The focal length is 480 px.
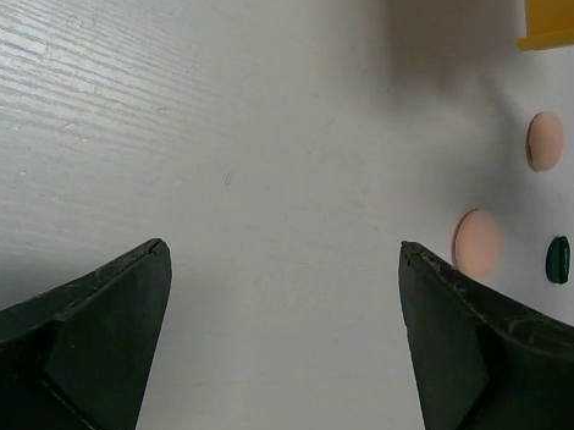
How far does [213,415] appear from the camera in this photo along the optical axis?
10.41 inches

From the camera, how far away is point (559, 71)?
1.585 ft

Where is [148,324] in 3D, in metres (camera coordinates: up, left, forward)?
(-0.029, 0.037, 0.130)

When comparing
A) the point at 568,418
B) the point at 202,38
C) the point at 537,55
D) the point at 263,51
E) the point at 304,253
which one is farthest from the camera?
the point at 537,55

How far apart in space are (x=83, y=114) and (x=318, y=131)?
13.5cm

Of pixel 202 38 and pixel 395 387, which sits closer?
pixel 202 38

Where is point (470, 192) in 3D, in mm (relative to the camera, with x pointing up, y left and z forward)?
(19, -155, 400)

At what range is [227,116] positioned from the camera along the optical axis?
0.817 feet

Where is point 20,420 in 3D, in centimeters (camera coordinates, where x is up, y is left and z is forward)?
(-3.1, 4.0, 7.3)

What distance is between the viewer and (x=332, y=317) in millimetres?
313

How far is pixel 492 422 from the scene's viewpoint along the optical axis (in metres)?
0.08

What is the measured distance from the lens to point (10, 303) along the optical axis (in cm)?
19.7

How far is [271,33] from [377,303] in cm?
19.5

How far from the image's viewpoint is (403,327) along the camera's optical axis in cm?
36.3

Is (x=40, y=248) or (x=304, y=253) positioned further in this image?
(x=304, y=253)

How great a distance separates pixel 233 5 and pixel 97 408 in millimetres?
206

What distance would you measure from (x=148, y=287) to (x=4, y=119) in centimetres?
11.0

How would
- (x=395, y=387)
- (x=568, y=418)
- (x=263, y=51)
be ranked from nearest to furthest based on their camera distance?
(x=568, y=418), (x=263, y=51), (x=395, y=387)

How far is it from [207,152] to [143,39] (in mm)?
60

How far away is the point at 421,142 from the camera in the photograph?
13.84 inches

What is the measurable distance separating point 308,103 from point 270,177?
0.167ft

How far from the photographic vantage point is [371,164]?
0.32m

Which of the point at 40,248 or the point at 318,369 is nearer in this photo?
the point at 40,248
